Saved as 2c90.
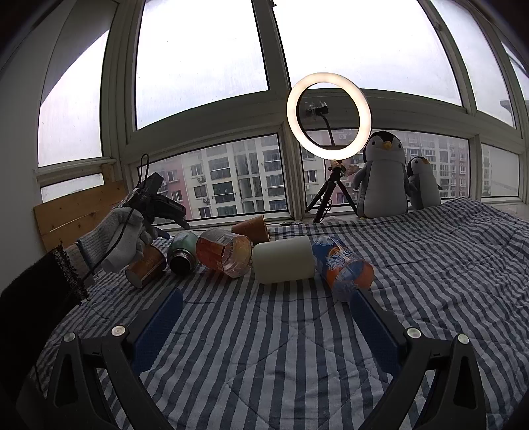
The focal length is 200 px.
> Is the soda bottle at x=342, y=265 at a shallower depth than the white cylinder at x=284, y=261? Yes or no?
Yes
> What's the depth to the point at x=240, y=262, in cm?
Estimated at 38.0 centimeters.
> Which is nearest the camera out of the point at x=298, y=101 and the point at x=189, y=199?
The point at x=298, y=101, by the look of it.
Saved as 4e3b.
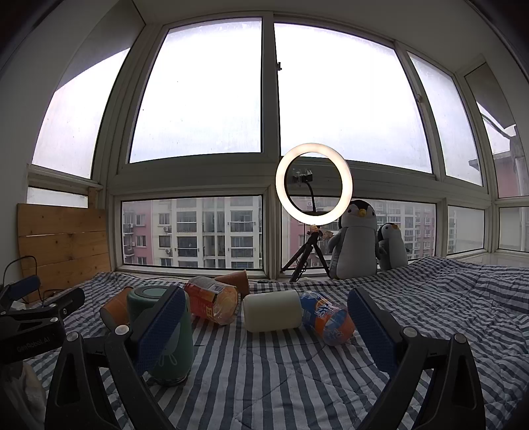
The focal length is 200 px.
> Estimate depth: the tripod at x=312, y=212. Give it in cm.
64.8 centimeters.
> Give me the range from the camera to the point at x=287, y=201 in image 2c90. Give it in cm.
Roughly 73.3 centimeters from the viewpoint.
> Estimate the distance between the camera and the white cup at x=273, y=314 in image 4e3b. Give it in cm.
About 33.0 centimeters.
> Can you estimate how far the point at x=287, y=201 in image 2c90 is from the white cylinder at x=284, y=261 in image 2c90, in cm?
Best guess: 44.0 centimeters.
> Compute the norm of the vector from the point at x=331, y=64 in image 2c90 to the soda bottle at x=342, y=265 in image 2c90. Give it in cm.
Straight line: 73.1 centimeters.
